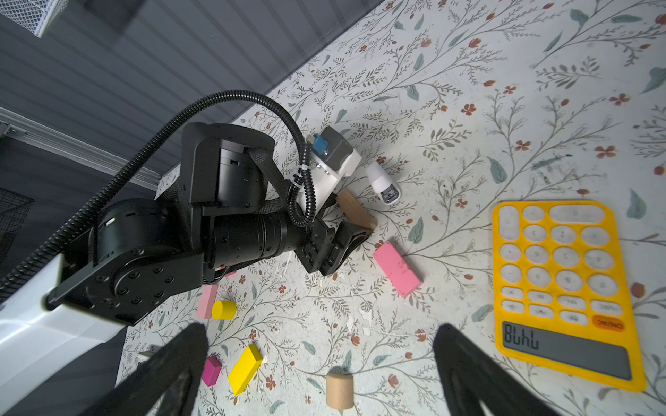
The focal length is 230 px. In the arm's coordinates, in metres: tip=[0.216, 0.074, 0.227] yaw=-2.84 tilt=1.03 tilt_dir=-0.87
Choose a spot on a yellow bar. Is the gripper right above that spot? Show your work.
Yellow bar: pixel (247, 369)
Going straight down, the gripper lands at: (427, 325)
Offset right in the picture ≈ -0.269 m
Offset up in the picture ≈ -0.054 m
Picture right, in the arm's axes = (cos(yaw), sin(yaw)) = (cos(-2.84), sin(-2.84)) = (-0.955, -0.297)
Picture up, in the arm's axes = (-sin(yaw), cos(yaw)) = (0.297, -0.955)
Move = offset right · picture right + offset up · picture up = -0.269 · (-0.955, -0.297) + (-0.054) · (0.297, -0.955) = (0.241, 0.131) m
Target = tip + move = (0.216, 0.074) + (0.241, 0.131) = (0.457, 0.205) m
Distance to move = √(0.241² + 0.131²) = 0.274 m
Lined up (within 0.02 m)? 0.274 ≥ 0.02, so no
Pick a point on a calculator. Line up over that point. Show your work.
Calculator: pixel (562, 288)
Going straight down, the gripper lands at: (427, 325)
Offset right in the picture ≈ 0.120 m
Offset up in the picture ≈ 0.028 m
Picture right, in the arm's axes = (cos(yaw), sin(yaw)) = (cos(-2.84), sin(-2.84)) = (-0.955, -0.297)
Picture up, in the arm's axes = (-sin(yaw), cos(yaw)) = (0.297, -0.955)
Move = offset right · picture right + offset up · picture up = 0.120 · (-0.955, -0.297) + 0.028 · (0.297, -0.955) = (-0.106, -0.062) m
Target = tip + move = (0.216, 0.074) + (-0.106, -0.062) = (0.110, 0.012) m
Distance to move = √((-0.106)² + (-0.062)²) = 0.123 m
Lined up before the move (within 0.02 m)? 0.123 ≥ 0.02, so no
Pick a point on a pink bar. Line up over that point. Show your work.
Pink bar: pixel (396, 268)
Going straight down, the gripper lands at: (427, 325)
Offset right in the picture ≈ -0.020 m
Offset up in the picture ≈ 0.060 m
Picture right, in the arm's axes = (cos(yaw), sin(yaw)) = (cos(-2.84), sin(-2.84)) = (-0.955, -0.297)
Picture up, in the arm's axes = (-sin(yaw), cos(yaw)) = (0.297, -0.955)
Move = offset right · picture right + offset up · picture up = -0.020 · (-0.955, -0.297) + 0.060 · (0.297, -0.955) = (0.037, -0.051) m
Target = tip + move = (0.216, 0.074) + (0.037, -0.051) = (0.253, 0.023) m
Distance to move = √(0.037² + (-0.051)²) = 0.063 m
Lined up before the move (within 0.02 m)? 0.063 ≥ 0.02, so no
